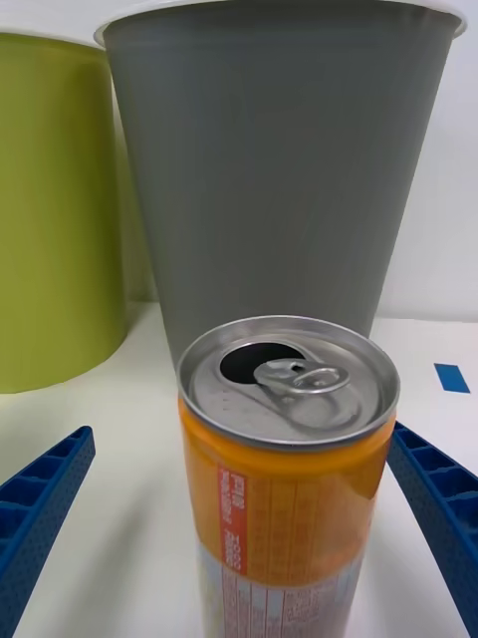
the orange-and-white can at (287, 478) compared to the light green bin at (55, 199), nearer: orange-and-white can
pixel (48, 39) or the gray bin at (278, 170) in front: gray bin at (278, 170)
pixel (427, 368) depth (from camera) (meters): 0.322
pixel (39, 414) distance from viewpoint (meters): 0.278
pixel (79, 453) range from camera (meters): 0.132
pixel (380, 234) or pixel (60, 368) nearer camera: pixel (380, 234)
